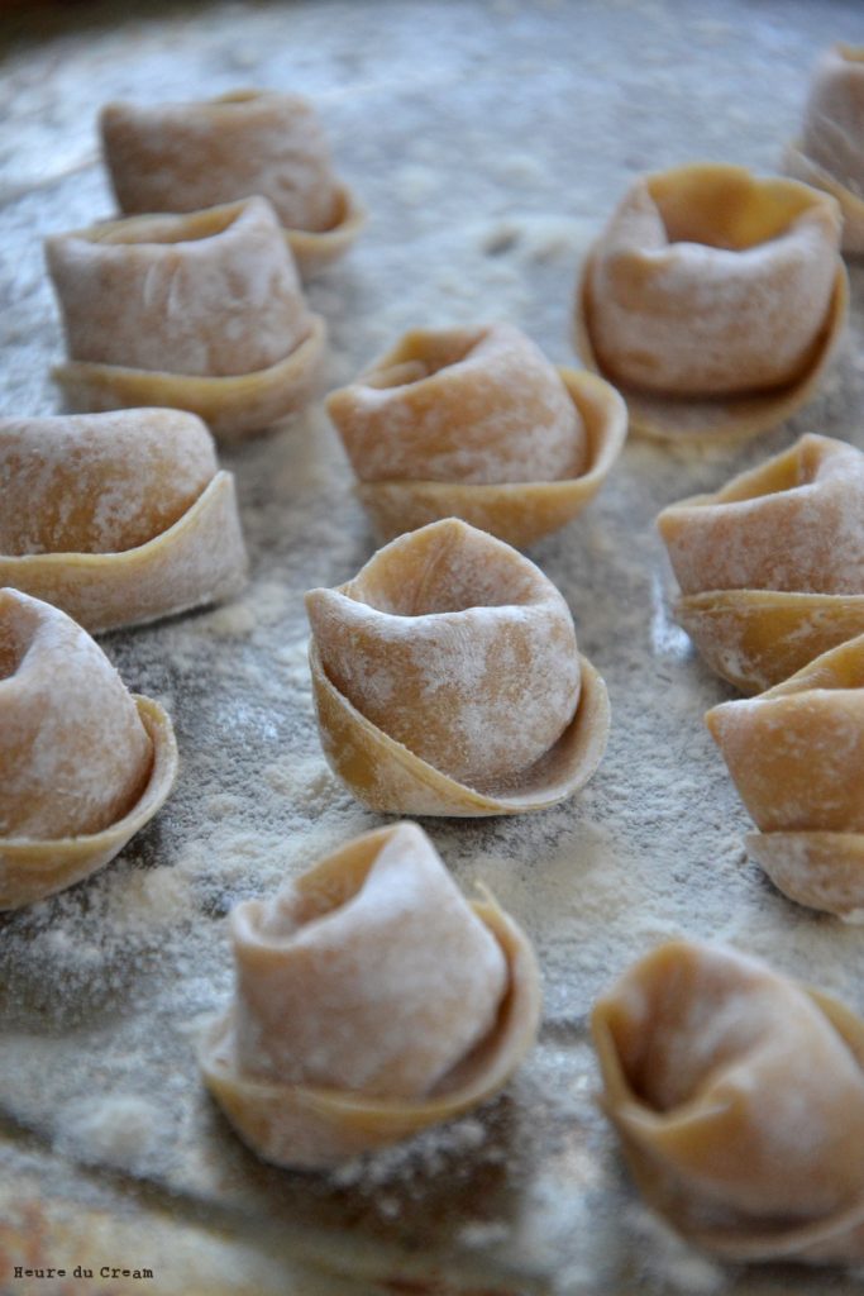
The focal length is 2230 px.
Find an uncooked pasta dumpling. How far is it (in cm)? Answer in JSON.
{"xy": [368, 1005], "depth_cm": 23.5}
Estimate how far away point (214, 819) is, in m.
0.287
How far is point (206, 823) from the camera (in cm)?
28.7
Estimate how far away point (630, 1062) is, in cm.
24.2
